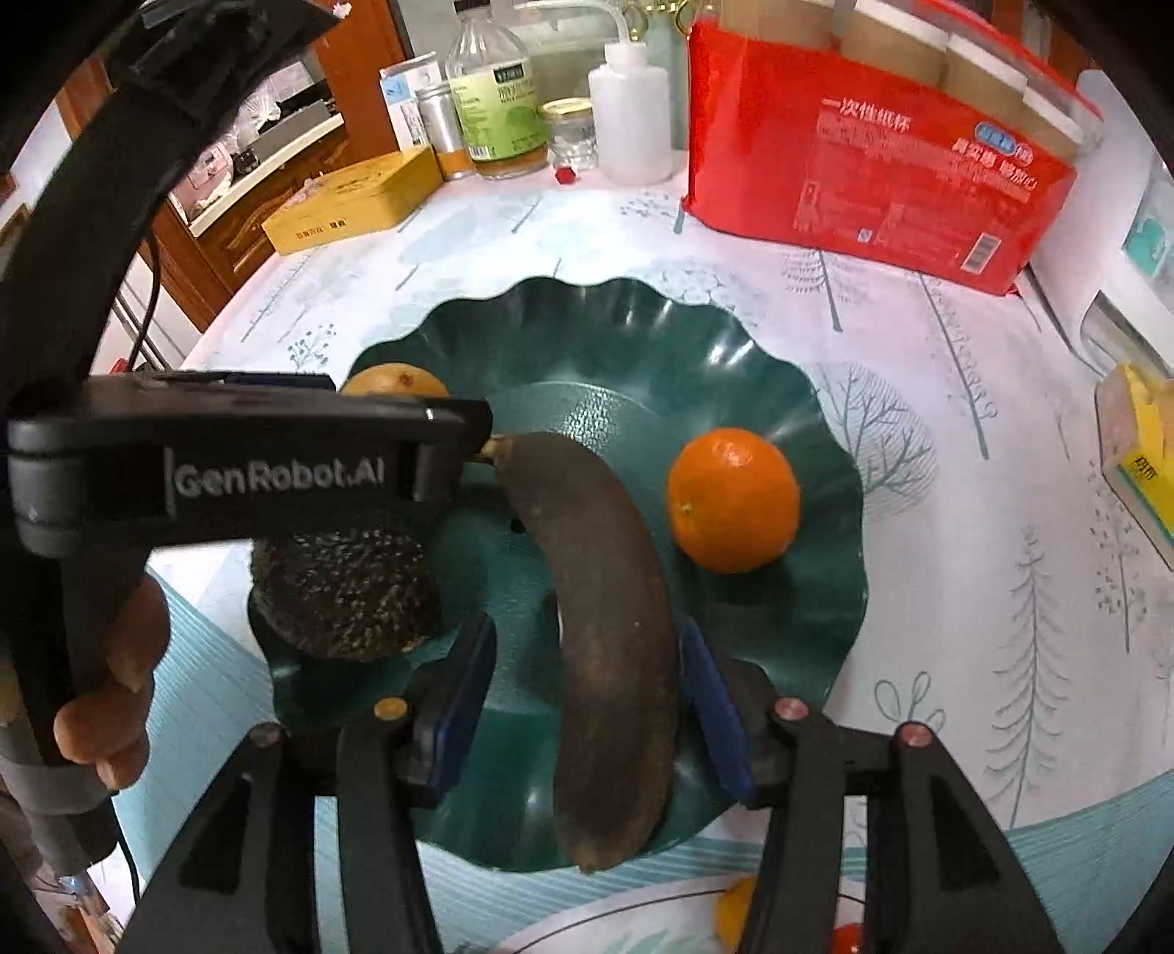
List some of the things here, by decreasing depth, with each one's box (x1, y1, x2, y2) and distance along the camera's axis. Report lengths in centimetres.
yellow box: [263, 146, 443, 255]; 28.0 cm
small glass jar: [542, 98, 598, 173]; 27.4 cm
green scalloped plate: [257, 278, 867, 872]; 18.9 cm
orange fruit: [667, 428, 801, 575]; 12.4 cm
dark avocado: [252, 529, 441, 662]; 11.7 cm
dark brown banana: [486, 433, 678, 873]; 10.7 cm

